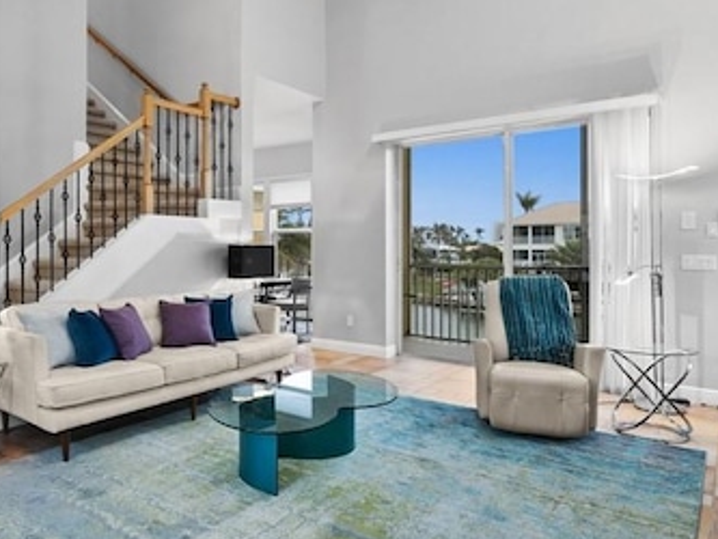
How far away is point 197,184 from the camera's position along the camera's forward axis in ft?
18.4

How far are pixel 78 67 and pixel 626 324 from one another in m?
5.41

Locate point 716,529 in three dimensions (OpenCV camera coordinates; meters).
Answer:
(1.52, 1.13, 2.89)

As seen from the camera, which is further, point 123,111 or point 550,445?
point 123,111

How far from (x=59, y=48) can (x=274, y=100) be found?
2516 mm

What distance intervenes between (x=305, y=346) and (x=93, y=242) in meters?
3.11

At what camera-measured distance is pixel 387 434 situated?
3.84 m

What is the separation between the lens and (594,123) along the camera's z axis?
17.3ft

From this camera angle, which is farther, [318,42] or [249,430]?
[318,42]

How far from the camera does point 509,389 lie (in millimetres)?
3902

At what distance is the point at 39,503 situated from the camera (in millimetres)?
2579

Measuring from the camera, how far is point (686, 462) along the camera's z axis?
3684 millimetres

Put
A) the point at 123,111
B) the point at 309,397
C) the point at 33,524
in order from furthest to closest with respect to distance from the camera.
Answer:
the point at 123,111 > the point at 309,397 > the point at 33,524

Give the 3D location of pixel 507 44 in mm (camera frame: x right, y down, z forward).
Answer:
(1350, -2155, 5732)

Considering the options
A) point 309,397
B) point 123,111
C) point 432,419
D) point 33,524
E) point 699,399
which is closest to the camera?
point 33,524

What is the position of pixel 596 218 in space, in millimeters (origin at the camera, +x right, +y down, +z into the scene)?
(1923, -441, 5268)

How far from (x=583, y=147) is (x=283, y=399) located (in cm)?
377

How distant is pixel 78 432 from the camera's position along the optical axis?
3.61m

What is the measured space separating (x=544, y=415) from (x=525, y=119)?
9.45 ft

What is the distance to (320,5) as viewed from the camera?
669cm

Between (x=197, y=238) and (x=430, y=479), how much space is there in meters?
2.97

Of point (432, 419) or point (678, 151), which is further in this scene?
point (678, 151)

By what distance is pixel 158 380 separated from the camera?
11.7 ft
